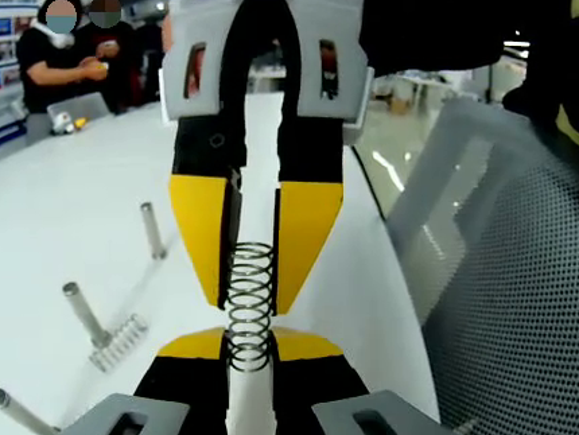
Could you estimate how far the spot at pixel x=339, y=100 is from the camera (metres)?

About 0.09 m

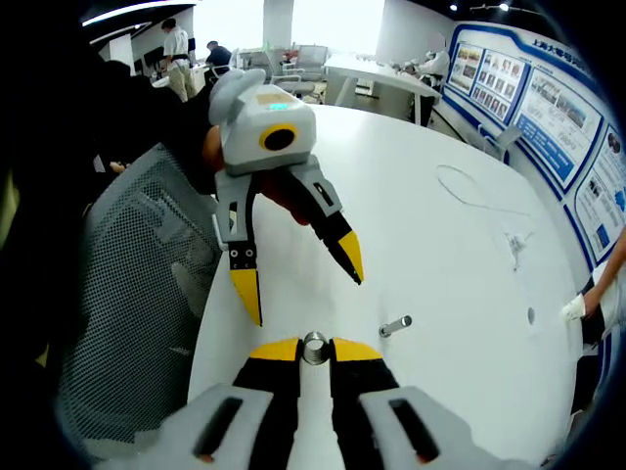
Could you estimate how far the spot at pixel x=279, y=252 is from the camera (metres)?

About 0.28 m

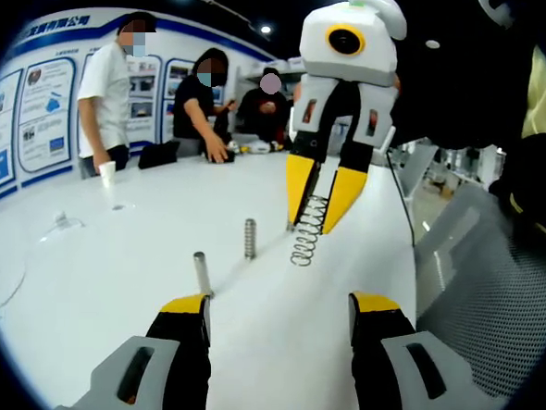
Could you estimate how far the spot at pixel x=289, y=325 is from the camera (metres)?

About 0.17 m

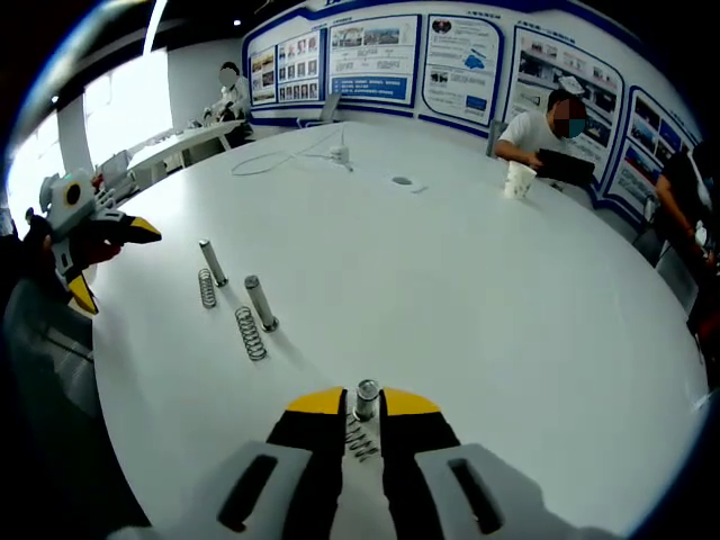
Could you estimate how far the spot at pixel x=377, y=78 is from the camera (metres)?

About 1.78 m

